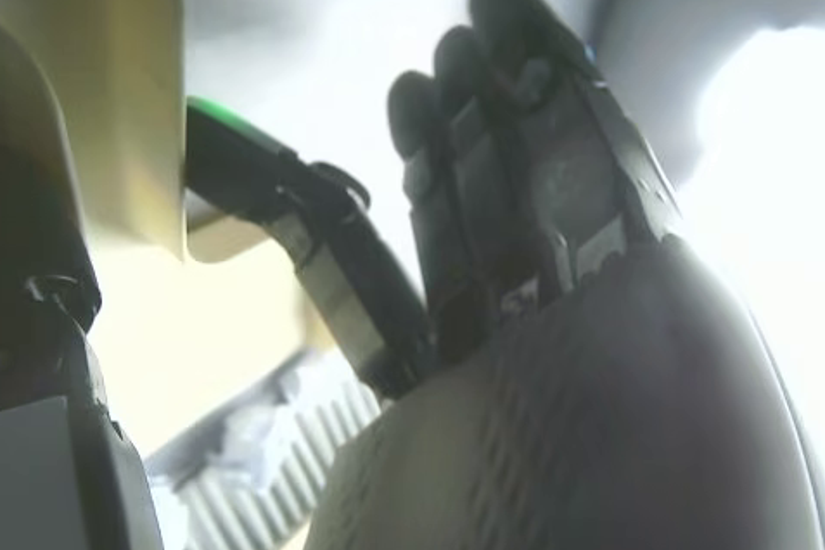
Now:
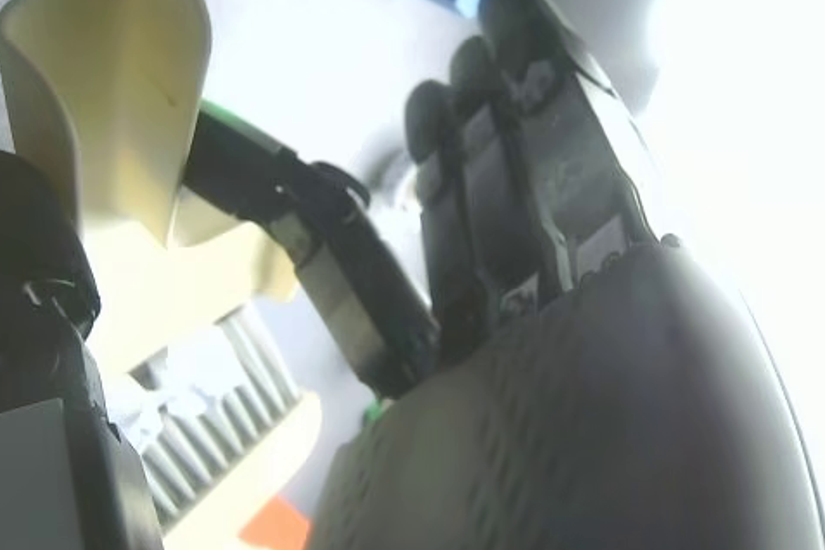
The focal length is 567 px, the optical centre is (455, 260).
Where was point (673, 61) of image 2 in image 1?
[719, 142]
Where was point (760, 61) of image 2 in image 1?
[799, 145]
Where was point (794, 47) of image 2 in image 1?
out of view
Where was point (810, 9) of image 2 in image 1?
out of view
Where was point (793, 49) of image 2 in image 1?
out of view
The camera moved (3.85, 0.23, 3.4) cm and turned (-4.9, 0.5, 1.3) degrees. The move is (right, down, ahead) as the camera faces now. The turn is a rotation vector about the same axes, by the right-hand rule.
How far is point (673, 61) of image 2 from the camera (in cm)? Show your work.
In image 1: (719, 142)
Lens distortion: small
Without the rotation = (719, 142) rotated by (4.9, -0.5, -1.3) degrees = (715, 85)
Shift in x = 715 - 673 = 42 px
Pixels from centre = 715 - 455 = 260 px
Depth = (focal length * move right - pixels from centre * move ahead) / shift = (567 * 3.85 - 260 * 3.4) / 42 = (2182.95 - 884) / 42 = 1298.95 / 42 = 30.9 cm
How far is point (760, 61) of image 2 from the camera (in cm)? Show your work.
In image 1: (799, 145)
Lens distortion: small
Without the rotation = (799, 145) rotated by (4.9, -0.5, -1.3) degrees = (796, 86)
Shift in x = 796 - 760 = 36 px
Pixels from centre = 796 - 455 = 341 px
Depth = (focal length * move right - pixels from centre * move ahead) / shift = (567 * 3.85 - 341 * 3.4) / 36 = (2182.95 - 1159.4) / 36 = 1023.55 / 36 = 28.4 cm
